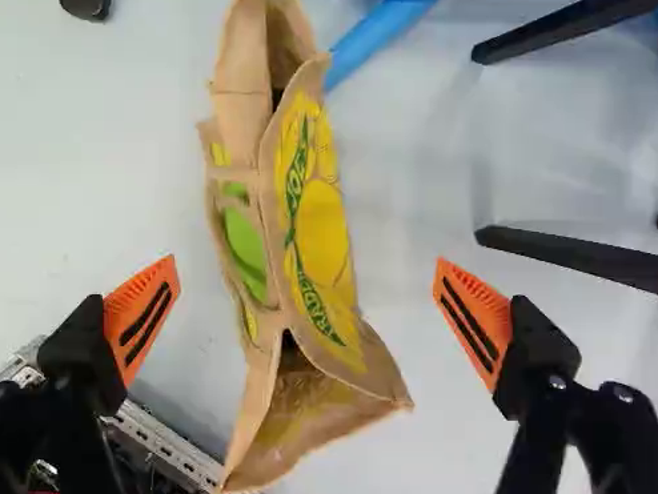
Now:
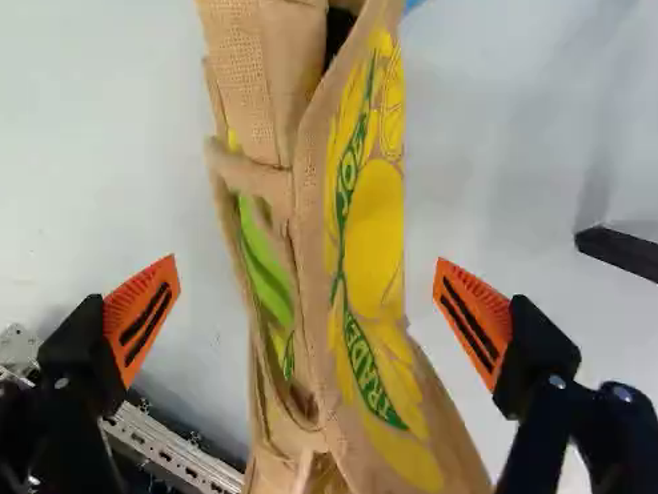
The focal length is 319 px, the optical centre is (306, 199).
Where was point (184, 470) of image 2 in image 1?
[183, 464]
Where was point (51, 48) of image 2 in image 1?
[88, 122]
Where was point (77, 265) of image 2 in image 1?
[94, 286]
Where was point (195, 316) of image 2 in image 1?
[190, 323]
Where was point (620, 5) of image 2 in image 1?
[469, 79]
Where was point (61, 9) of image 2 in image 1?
[98, 96]
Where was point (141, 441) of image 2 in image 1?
[145, 437]
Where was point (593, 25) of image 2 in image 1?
[454, 92]
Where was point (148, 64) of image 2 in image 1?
[158, 130]
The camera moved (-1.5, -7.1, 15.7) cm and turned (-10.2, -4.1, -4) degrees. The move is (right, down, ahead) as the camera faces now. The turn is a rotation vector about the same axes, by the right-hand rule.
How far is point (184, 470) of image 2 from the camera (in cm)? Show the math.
In image 1: (183, 464)
Lens distortion: small
Without the rotation = (183, 464) rotated by (10.2, 4.1, 4) degrees = (207, 368)
Disparity in y = 368 - 470 = -102 px
Pixels from centre = 368 - 199 = 169 px
Depth = (focal length * move down - pixels from centre * move ahead) / disparity = (319 * (-7.1) - 169 * 15.7) / (-102) = (-2264.9 - 2653.3) / (-102) = -4918.2 / (-102) = 48.2 cm
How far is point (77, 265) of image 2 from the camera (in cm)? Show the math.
In image 1: (94, 286)
Lens distortion: small
Without the rotation = (94, 286) rotated by (10.2, 4.1, 4) degrees = (127, 212)
Disparity in y = 212 - 265 = -53 px
Pixels from centre = 212 - 199 = 13 px
Depth = (focal length * move down - pixels from centre * move ahead) / disparity = (319 * (-7.1) - 13 * 15.7) / (-53) = (-2264.9 - 204.1) / (-53) = -2469 / (-53) = 46.6 cm
